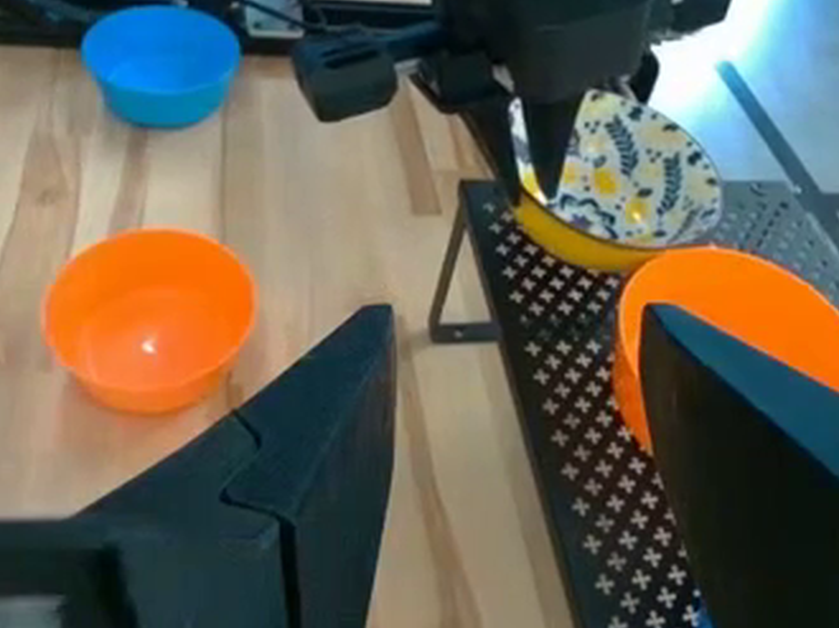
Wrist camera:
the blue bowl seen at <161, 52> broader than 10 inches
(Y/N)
N
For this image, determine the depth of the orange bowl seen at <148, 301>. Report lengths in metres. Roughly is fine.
0.53 metres
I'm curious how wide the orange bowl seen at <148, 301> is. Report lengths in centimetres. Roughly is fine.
12 centimetres
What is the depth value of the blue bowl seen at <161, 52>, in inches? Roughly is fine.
27 inches
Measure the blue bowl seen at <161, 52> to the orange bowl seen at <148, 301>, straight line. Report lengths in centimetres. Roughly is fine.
26 centimetres
